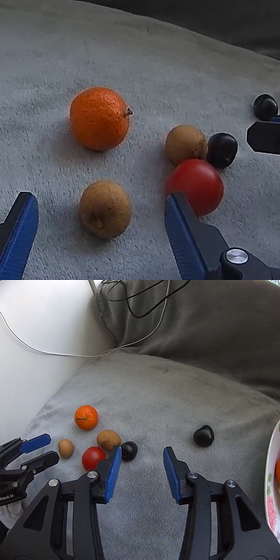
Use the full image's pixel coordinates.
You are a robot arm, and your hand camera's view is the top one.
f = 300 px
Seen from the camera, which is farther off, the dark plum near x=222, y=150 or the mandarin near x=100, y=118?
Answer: The dark plum
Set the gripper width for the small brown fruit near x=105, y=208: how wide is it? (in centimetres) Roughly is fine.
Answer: 3 centimetres
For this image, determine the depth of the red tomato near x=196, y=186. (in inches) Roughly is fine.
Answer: 6 inches
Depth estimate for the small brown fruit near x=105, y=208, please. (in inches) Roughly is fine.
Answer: 5 inches
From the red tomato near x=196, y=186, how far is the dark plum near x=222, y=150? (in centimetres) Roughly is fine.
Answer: 5 centimetres
